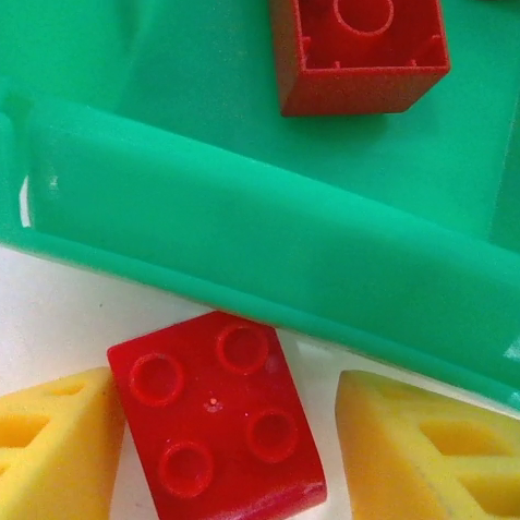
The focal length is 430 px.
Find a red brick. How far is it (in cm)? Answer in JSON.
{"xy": [217, 422], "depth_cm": 7.6}
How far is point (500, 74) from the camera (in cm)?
11.5
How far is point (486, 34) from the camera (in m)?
0.116
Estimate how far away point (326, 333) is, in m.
0.071
